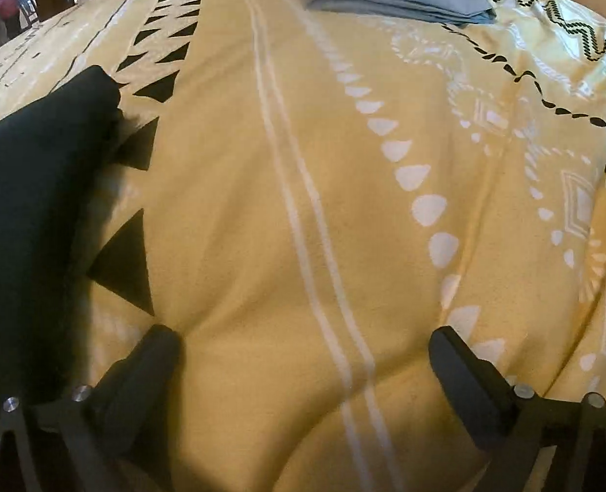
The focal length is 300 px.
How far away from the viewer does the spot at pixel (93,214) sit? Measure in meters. Approximately 0.118 meters.
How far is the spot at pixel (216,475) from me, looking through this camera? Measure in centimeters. Approximately 7.3 centimeters.
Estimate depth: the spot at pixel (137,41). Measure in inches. Approximately 9.2 inches.
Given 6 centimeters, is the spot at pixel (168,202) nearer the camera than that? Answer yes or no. No.
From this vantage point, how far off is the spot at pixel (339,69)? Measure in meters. Approximately 0.171 meters.
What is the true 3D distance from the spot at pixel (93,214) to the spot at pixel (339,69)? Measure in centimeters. Approximately 16.8 centimeters.
